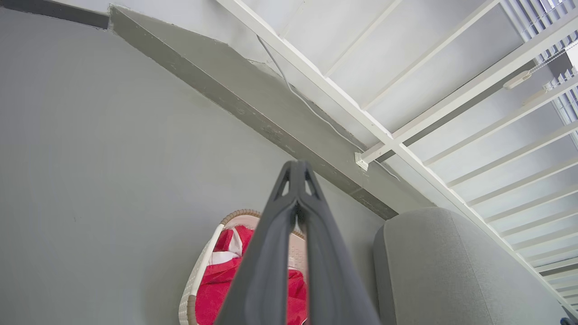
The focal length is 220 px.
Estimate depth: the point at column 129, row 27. Its depth is about 24.1 inches.
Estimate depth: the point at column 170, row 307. Its depth is about 14.9 inches.
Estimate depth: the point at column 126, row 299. Its depth is about 13.8 inches.
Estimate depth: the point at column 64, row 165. Its depth is about 15.4 inches.
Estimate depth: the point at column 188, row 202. Its depth is about 19.6 inches.
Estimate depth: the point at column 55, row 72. Its depth is about 18.4 inches.
